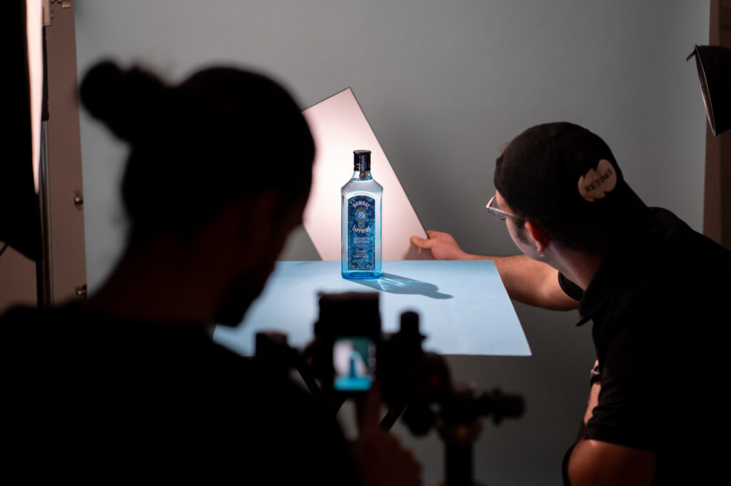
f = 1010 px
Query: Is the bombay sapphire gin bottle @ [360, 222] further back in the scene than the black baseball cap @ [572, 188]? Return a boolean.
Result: True
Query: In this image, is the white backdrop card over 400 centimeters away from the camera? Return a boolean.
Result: False
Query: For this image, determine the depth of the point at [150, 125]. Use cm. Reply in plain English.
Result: Seen from the camera, the point at [150, 125] lies at a depth of 128 centimeters.
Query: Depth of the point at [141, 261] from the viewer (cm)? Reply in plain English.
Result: Looking through the camera, the point at [141, 261] is about 126 centimeters away.
